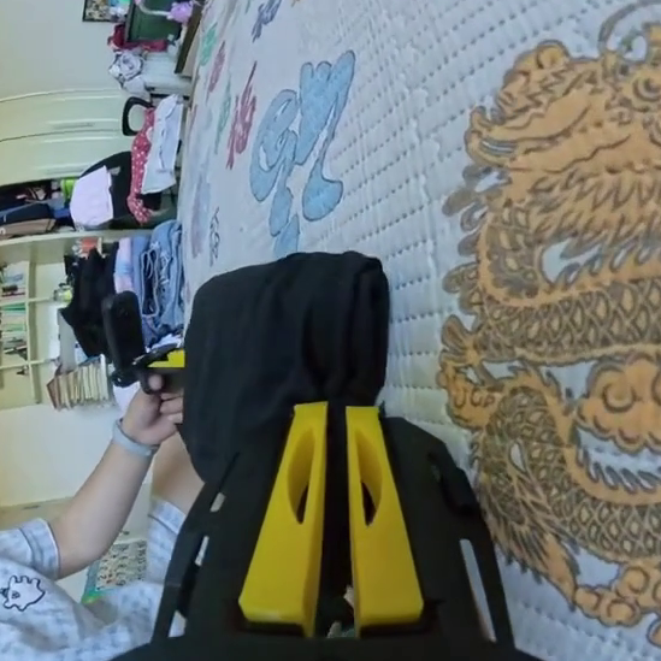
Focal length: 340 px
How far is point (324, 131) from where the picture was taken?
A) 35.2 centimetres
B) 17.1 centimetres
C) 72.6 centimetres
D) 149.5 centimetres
B) 17.1 centimetres
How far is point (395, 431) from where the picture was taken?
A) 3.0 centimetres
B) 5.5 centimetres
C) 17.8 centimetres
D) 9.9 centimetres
D) 9.9 centimetres
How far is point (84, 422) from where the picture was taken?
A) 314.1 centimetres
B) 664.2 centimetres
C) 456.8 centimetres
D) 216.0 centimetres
D) 216.0 centimetres
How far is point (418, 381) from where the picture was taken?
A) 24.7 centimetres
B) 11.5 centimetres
B) 11.5 centimetres
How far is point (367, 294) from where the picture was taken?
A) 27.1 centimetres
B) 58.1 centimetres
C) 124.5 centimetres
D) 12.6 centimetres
D) 12.6 centimetres
